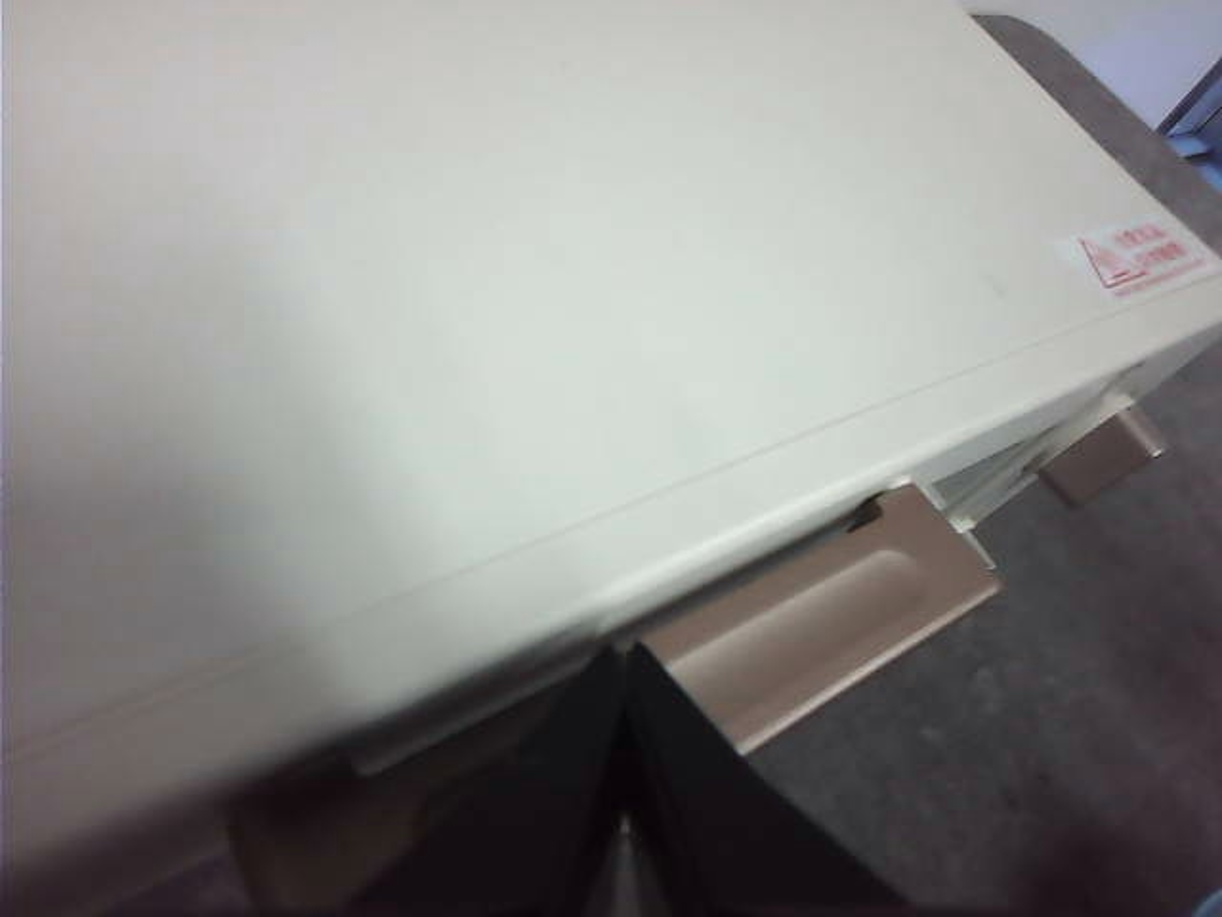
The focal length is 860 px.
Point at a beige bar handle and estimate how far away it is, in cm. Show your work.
Pixel: (841, 612)
Edge pixels: (790, 560), (864, 676)
Size in pixels = sqrt((864 - 790)^2 + (676 - 560)^2) = 138 px
Actual size ≈ 2.3 cm
Depth = focal length * actual size / size in pixels = 860 * 2.3 / 138 = 14.3 cm
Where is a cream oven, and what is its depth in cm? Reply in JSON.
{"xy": [480, 287], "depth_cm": 15.4}
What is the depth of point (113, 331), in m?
0.13
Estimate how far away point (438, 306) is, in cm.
14.9
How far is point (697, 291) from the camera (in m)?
0.17
